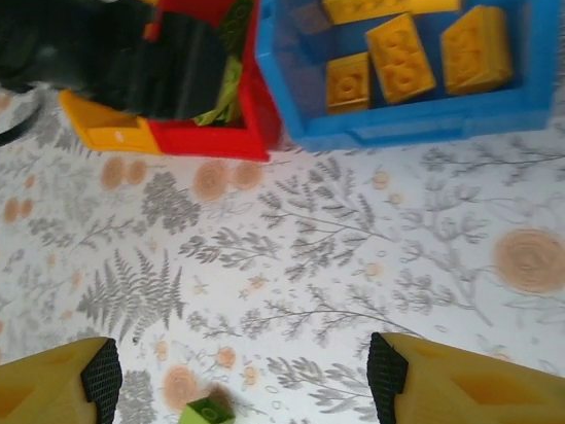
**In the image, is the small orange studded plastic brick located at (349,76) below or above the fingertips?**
above

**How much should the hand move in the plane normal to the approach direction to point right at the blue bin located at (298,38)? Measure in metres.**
right by 0.043, up by 0.056

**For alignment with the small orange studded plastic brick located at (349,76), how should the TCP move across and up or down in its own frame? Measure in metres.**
right by 0.086, up by 0.027

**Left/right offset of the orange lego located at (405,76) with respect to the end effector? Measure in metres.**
right by 0.120

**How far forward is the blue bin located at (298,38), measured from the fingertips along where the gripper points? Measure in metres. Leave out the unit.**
0.232

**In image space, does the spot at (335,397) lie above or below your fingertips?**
below

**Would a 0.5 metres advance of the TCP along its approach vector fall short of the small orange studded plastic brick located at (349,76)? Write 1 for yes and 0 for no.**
0

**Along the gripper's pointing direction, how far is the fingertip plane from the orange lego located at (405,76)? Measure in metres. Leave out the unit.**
0.225

